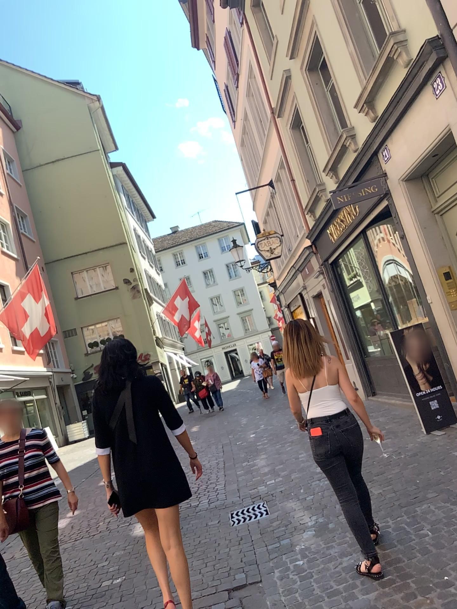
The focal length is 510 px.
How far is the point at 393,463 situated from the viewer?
488 centimetres

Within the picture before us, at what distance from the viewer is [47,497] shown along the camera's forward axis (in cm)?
370

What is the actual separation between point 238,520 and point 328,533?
104 centimetres

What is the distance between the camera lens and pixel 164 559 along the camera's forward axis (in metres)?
3.01

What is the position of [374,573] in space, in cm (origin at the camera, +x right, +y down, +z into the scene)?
(82, 153, 288)

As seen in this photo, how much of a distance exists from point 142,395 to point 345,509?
140cm

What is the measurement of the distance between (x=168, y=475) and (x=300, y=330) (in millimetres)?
1178

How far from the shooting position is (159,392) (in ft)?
10.2

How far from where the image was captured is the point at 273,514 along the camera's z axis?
4.47m

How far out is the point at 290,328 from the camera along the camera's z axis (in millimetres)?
3232

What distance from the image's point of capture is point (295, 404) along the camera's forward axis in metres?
3.28

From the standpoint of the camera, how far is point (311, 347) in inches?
126

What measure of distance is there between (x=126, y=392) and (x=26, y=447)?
1.31m

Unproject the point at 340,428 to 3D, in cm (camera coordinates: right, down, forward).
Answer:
(67, 76, 309)

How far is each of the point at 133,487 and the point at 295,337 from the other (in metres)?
1.31

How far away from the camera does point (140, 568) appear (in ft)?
13.7

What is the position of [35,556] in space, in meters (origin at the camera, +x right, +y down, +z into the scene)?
(-1.42, 1.86, 3.74)
